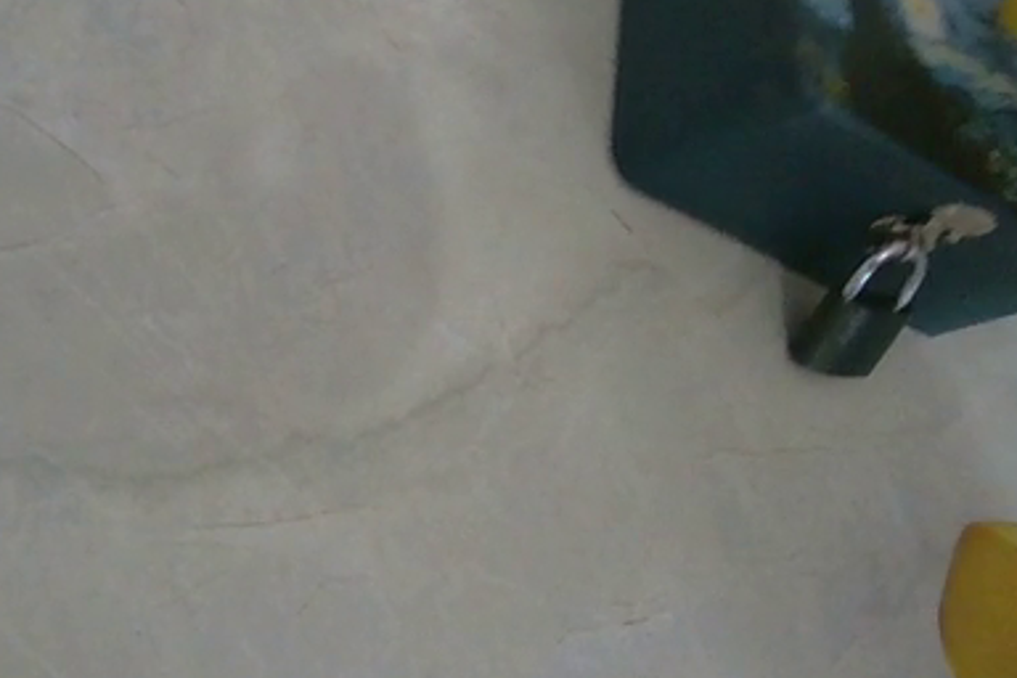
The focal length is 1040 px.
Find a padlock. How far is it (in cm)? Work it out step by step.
Position in the image: (854, 327)
Endpoints: (817, 372), (921, 242)
Span in pixels = √((921 - 817)² + (372 - 242)²) = 166 px
Actual span ≈ 5.3 cm
Depth = focal length × actual span / span in pixels = 1040 × 5.3 / 166 = 33.2 cm
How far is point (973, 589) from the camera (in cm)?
8.9
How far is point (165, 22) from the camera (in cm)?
26.0
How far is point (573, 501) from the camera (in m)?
0.275
